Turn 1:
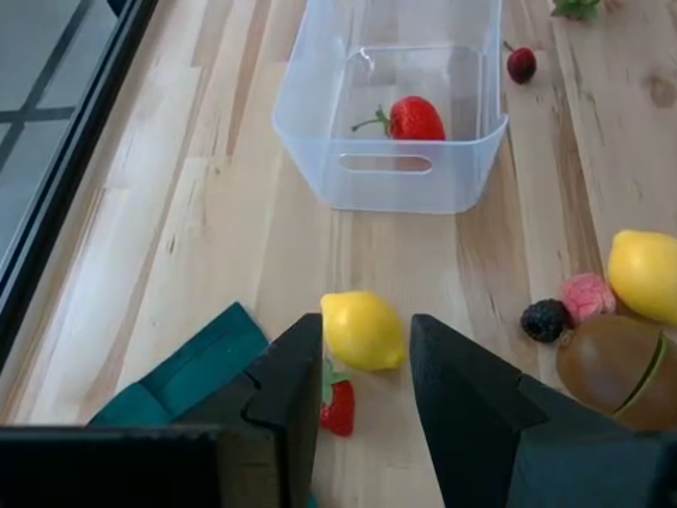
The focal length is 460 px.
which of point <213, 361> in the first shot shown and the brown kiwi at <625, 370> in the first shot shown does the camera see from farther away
I'd go with point <213, 361> in the first shot shown.

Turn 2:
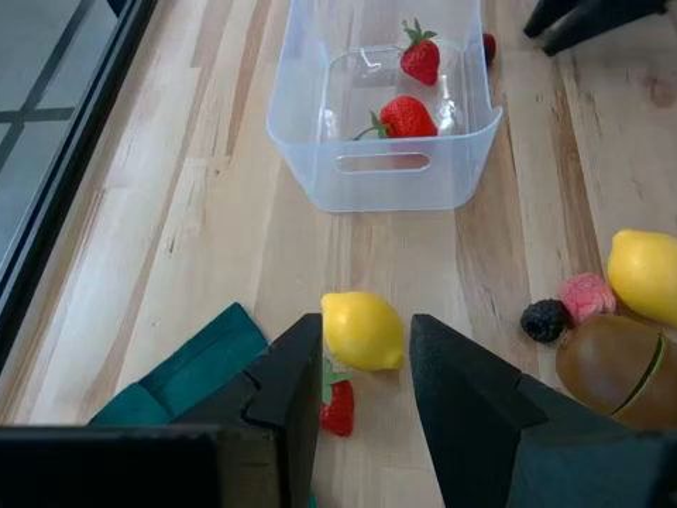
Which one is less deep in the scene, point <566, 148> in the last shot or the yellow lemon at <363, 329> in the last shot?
The yellow lemon at <363, 329> in the last shot is nearer.

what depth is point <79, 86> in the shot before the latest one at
Point <79, 86> in the shot before the latest one sits about 195.3 centimeters away.

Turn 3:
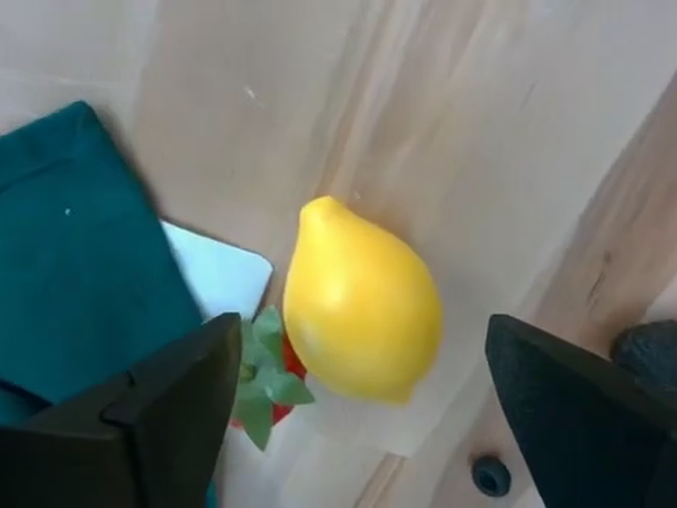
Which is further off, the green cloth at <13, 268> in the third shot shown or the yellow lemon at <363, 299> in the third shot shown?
Probably the green cloth.

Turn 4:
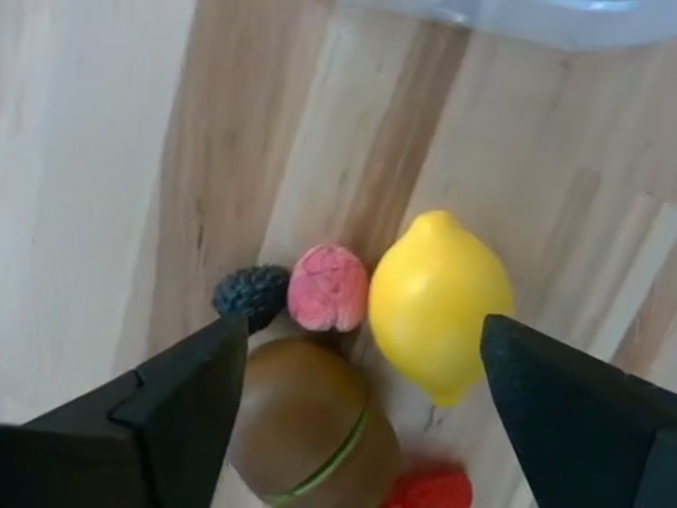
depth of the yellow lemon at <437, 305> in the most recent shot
About 12.9 centimeters.

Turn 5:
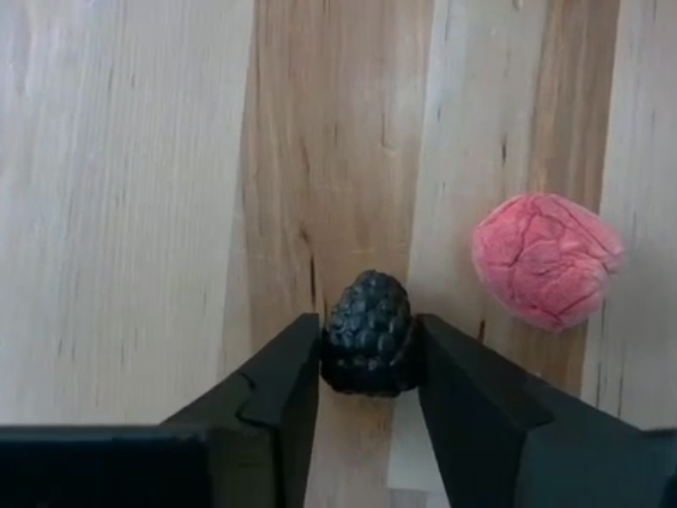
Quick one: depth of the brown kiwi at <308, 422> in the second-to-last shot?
I'd estimate 13.6 centimeters.

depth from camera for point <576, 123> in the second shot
33.9 centimeters, roughly.

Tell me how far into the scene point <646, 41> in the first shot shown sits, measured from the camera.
Roughly 36.5 centimeters from the viewpoint.

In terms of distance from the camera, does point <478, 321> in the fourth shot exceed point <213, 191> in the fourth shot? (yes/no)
no

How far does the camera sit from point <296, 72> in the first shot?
32.5 centimeters.

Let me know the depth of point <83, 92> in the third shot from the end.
12.5 centimeters.

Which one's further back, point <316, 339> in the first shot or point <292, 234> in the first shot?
Point <292, 234> in the first shot is more distant.

